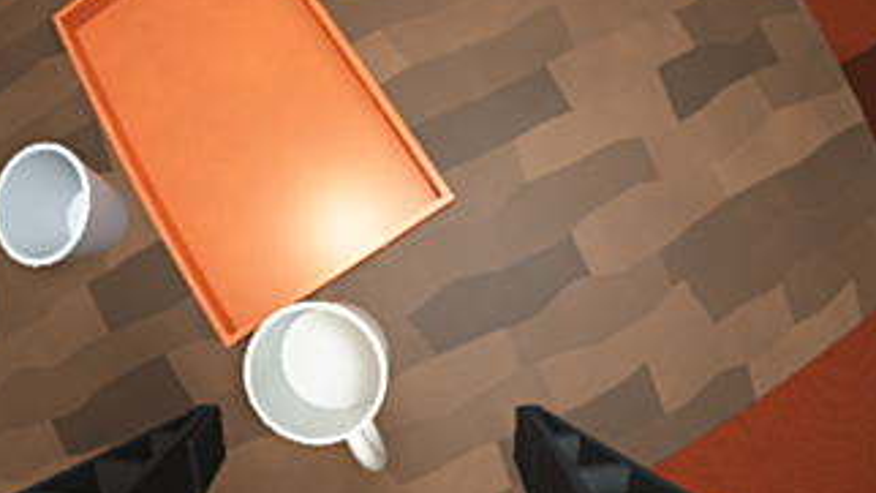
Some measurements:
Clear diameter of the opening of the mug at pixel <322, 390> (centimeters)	6.9 centimetres
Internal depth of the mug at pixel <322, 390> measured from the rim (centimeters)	8.4 centimetres
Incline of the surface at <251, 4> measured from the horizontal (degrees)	0 deg
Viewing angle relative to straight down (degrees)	5 deg
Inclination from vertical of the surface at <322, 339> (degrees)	90 deg
